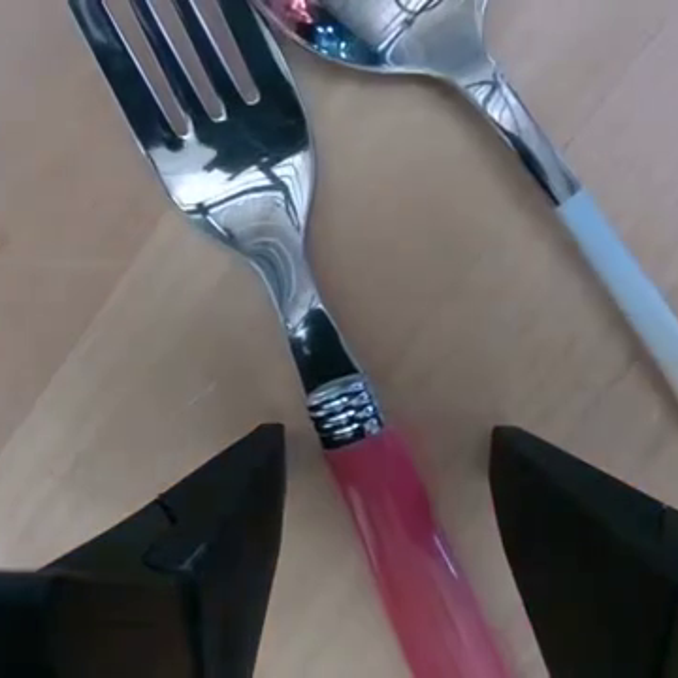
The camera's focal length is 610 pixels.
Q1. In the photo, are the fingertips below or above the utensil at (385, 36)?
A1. below

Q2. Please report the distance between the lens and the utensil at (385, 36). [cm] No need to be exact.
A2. 10 centimetres

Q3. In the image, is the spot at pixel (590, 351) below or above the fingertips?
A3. above

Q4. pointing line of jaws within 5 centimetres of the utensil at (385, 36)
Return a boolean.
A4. false

